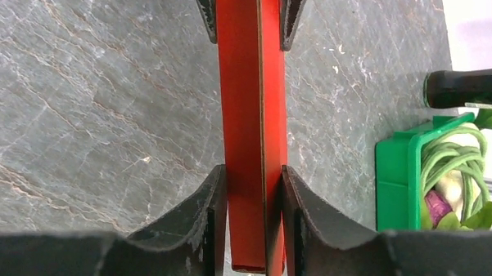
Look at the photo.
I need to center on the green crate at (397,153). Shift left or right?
right
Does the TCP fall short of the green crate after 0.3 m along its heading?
nope
